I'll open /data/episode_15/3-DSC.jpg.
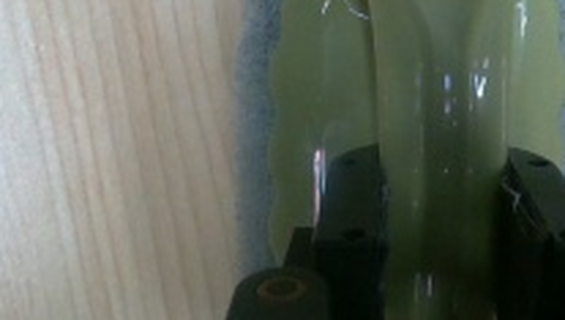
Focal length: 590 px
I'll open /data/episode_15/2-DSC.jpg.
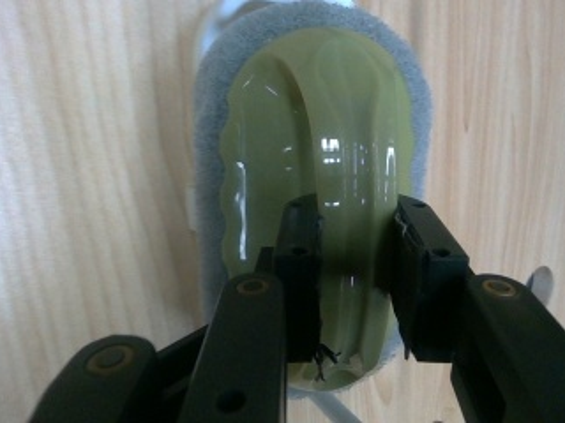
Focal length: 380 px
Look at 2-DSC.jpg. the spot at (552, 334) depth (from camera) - 6 centimeters.
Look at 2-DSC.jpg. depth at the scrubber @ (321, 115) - 9 centimeters.
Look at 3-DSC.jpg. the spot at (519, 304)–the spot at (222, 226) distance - 11 centimeters.
